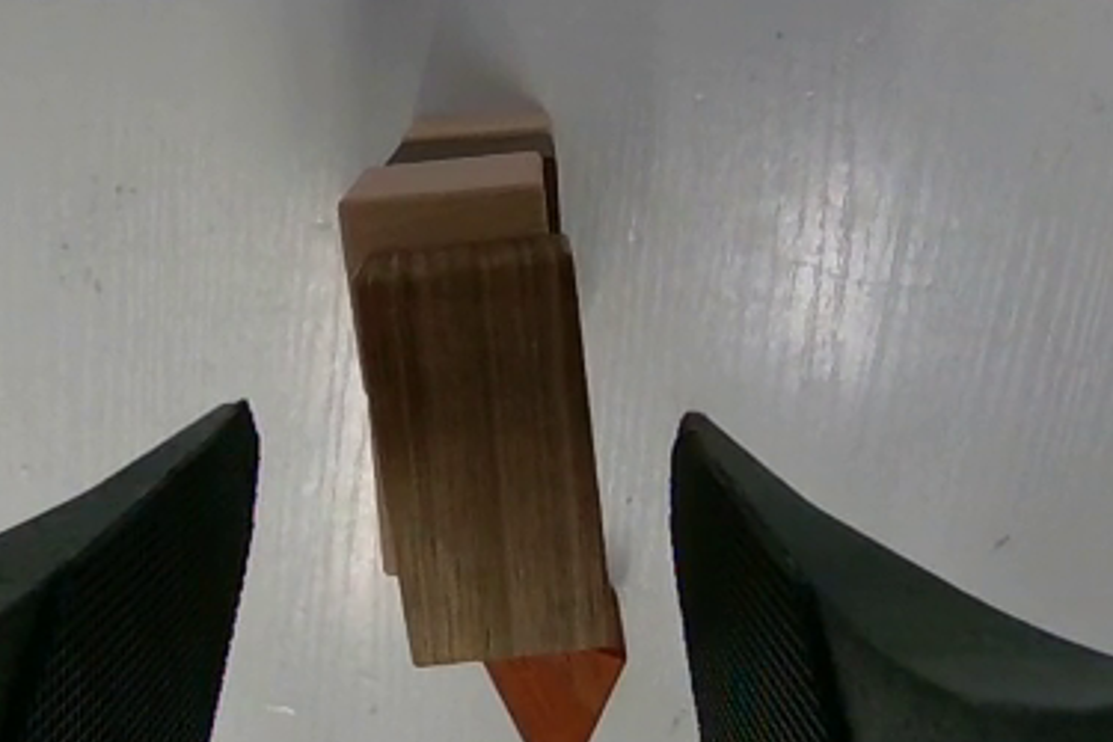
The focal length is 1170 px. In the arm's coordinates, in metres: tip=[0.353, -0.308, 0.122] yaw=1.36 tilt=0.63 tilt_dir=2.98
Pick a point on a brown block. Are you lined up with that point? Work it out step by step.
Brown block: at (470, 324)
Spot straight below the gripper: (462, 407)
Gap right in the picture ≈ 0.001 m
Gap up in the picture ≈ 0.011 m
Picture right, in the arm's axes = (cos(yaw), sin(yaw)) = (cos(1.36), sin(1.36)) = (0.209, 0.978)
Picture up, in the arm's axes = (-sin(yaw), cos(yaw)) = (-0.978, 0.209)
Move = gap right × picture right + gap up × picture up = 0.001 × (0.209, 0.978) + 0.011 × (-0.978, 0.209) = (-0.011, 0.003) m
Target = tip + move = (0.353, -0.308) + (-0.011, 0.003) = (0.342, -0.305) m
Distance to move = √((-0.011)² + 0.003²) = 0.011 m
Lined up (within 0.02 m)? 0.011 < 0.02, so yes
